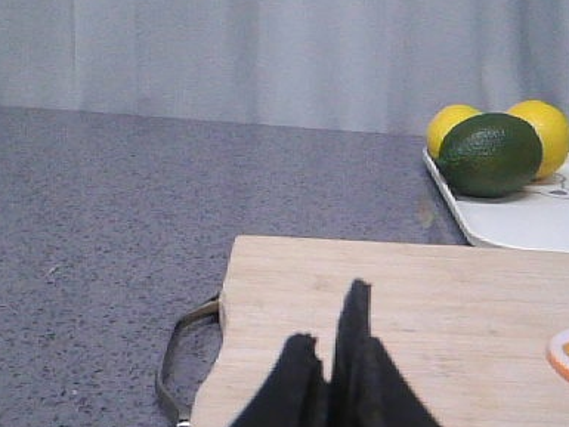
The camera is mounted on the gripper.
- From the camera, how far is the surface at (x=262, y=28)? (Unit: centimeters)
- Approximately 75.3 cm.
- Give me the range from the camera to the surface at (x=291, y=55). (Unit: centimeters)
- I'd estimate 76.2 cm.
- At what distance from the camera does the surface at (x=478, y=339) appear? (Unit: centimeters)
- It's about 31.6 cm away.
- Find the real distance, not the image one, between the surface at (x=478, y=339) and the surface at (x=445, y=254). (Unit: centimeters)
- Roughly 9.8 cm.
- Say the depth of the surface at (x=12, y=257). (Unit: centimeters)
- The surface at (x=12, y=257) sits about 41.7 cm away.
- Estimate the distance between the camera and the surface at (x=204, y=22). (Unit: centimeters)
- Its depth is about 75.1 cm.
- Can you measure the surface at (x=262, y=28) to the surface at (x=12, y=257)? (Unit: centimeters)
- Around 41.8 cm, point to point.
